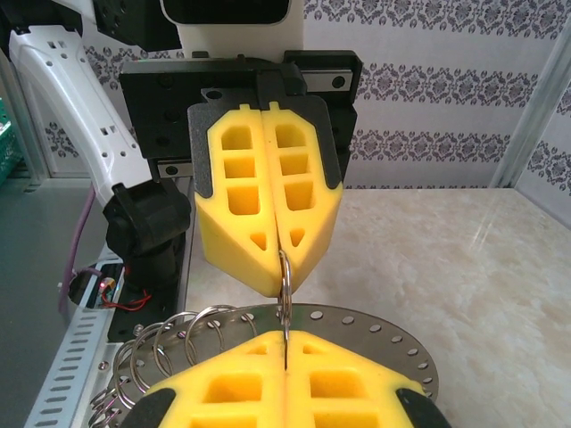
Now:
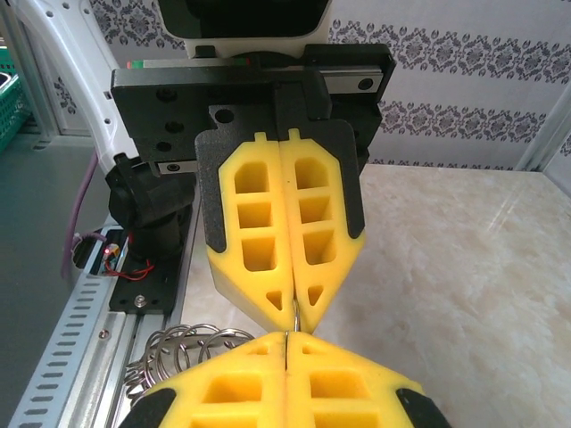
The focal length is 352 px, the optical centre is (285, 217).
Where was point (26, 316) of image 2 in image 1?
[21, 353]
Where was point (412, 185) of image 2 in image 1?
[395, 207]
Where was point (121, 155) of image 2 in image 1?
[119, 185]
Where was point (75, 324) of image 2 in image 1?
[73, 358]
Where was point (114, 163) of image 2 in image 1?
[112, 193]
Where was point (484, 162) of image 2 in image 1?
[459, 183]
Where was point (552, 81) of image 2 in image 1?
[511, 105]
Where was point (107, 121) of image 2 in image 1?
[104, 155]
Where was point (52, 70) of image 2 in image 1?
[45, 116]
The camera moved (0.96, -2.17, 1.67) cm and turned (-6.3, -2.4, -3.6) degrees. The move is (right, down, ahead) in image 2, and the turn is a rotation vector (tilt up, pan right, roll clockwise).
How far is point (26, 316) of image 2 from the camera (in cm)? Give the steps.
Same point in image 1: (21, 353)
Lens distortion: small
Corrected for the turn = (21, 353) rotated by (6.3, 2.4, 3.6) degrees = (45, 292)
Parallax in y = 292 - 316 = -24 px
Pixels from centre = 292 - 217 = 75 px
Depth = (focal length * move down - pixels from centre * move ahead) / parallax = (352 * (-2.17) - 75 * 1.67) / (-24) = (-763.84 - 125.25) / (-24) = -889.09 / (-24) = 37.0 cm
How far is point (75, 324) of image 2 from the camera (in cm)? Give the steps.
Same point in image 1: (73, 358)
Lens distortion: small
Corrected for the turn = (73, 358) rotated by (6.3, 2.4, 3.6) degrees = (93, 300)
Parallax in y = 300 - 324 = -24 px
Pixels from centre = 300 - 217 = 83 px
Depth = (focal length * move down - pixels from centre * move ahead) / parallax = (352 * (-2.17) - 83 * 1.67) / (-24) = (-763.84 - 138.61) / (-24) = -902.45 / (-24) = 37.6 cm
